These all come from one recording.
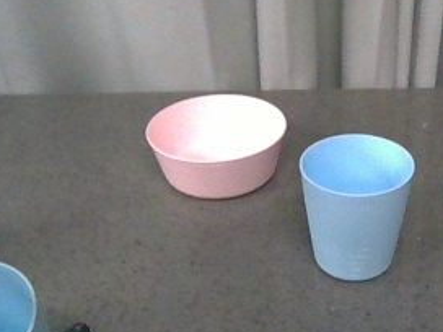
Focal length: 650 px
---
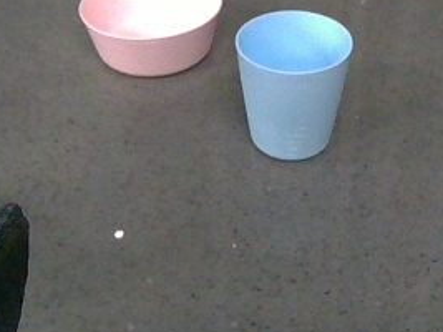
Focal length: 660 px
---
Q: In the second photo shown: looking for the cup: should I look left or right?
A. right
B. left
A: A
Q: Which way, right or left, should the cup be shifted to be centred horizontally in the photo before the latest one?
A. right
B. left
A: B
